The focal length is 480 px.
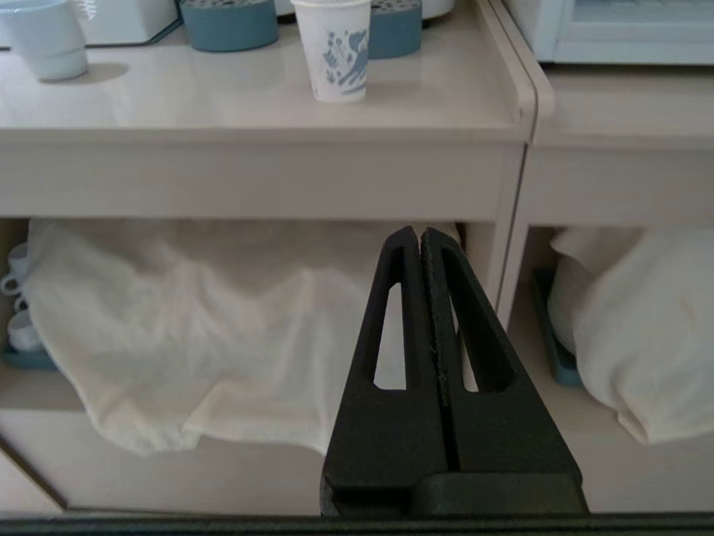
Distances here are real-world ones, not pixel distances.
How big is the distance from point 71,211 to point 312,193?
26.3 cm

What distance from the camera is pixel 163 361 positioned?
0.800 meters

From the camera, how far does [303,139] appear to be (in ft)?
1.451

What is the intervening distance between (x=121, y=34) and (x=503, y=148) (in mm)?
528

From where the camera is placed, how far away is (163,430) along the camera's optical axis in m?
0.790

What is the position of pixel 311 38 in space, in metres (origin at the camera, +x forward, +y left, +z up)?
(0.436, 0.040, 0.205)

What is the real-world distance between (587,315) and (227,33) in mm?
607

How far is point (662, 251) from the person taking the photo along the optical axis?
60.8 cm

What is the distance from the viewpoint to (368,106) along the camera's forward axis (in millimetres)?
465

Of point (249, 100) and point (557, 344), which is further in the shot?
point (557, 344)

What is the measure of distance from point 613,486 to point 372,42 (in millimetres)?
804

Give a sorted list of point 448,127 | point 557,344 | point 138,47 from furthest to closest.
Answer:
point 557,344 → point 138,47 → point 448,127

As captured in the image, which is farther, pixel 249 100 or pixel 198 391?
pixel 198 391

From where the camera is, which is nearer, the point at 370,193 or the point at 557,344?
the point at 370,193

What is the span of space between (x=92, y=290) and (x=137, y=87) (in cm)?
38.6

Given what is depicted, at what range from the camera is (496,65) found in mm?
507

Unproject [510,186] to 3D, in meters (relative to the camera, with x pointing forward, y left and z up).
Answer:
(0.459, -0.147, 0.078)

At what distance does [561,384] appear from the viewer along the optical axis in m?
0.781

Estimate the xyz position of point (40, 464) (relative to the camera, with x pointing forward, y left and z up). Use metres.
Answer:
(0.931, 0.588, -0.365)

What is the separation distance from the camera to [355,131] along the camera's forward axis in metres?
0.433

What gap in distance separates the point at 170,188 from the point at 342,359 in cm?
35.4

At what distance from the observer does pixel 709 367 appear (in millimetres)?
685

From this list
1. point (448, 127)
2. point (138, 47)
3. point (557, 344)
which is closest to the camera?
point (448, 127)
